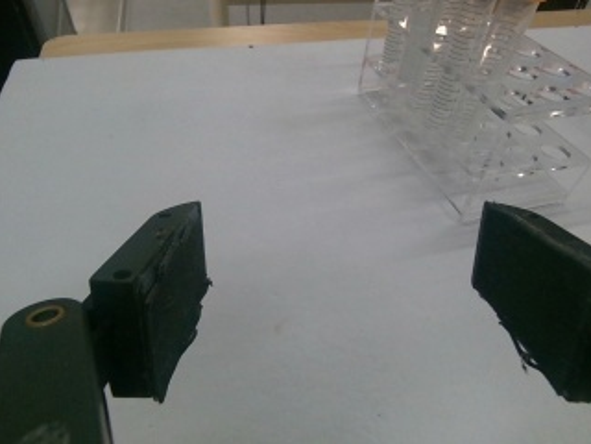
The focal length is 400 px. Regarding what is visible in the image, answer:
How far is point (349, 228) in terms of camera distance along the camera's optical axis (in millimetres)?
226

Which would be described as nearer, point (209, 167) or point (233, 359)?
point (233, 359)

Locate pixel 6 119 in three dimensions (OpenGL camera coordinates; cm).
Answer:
(-20.2, 7.2, -27.9)

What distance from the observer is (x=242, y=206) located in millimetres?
233

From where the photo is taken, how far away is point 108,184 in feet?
0.785

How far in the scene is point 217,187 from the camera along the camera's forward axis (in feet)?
0.796

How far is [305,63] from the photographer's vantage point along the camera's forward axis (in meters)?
0.367

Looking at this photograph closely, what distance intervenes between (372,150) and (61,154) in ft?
0.669

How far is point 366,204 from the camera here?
0.241 m

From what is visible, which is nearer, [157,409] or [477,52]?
[157,409]

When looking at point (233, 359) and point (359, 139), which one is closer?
point (233, 359)

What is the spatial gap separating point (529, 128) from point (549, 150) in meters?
0.024

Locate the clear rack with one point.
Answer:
(499, 102)

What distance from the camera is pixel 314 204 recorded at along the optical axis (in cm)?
23.8

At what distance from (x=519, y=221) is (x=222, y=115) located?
0.820 feet

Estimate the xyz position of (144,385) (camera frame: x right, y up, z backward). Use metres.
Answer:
(-0.026, -0.029, -0.070)

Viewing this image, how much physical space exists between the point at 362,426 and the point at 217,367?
0.205 feet

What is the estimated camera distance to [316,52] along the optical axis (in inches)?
15.17
